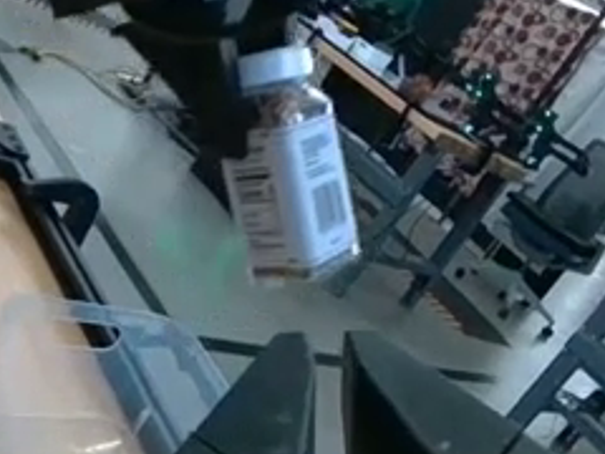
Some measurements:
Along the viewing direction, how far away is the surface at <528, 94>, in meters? 3.594 meters
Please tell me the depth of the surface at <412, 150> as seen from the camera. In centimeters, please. 362.5 centimeters
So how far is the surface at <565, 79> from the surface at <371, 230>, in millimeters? 1062 millimeters
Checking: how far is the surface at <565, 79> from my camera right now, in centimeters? 362.3 centimeters
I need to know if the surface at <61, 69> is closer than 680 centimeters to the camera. yes
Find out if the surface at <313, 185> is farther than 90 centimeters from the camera no
